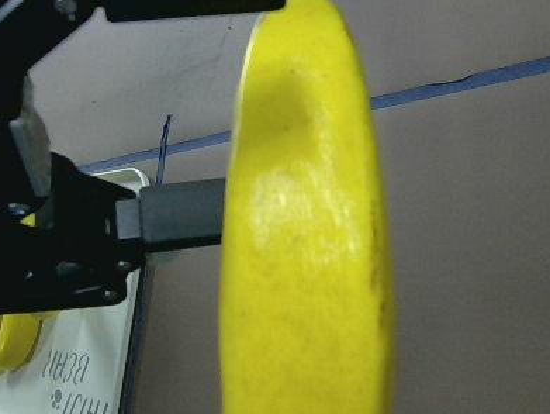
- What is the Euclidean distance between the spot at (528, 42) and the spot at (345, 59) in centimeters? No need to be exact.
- 30 centimetres
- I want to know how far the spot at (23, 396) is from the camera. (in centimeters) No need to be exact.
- 69 centimetres
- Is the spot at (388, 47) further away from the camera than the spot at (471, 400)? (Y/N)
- Y
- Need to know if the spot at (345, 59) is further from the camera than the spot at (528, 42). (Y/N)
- N
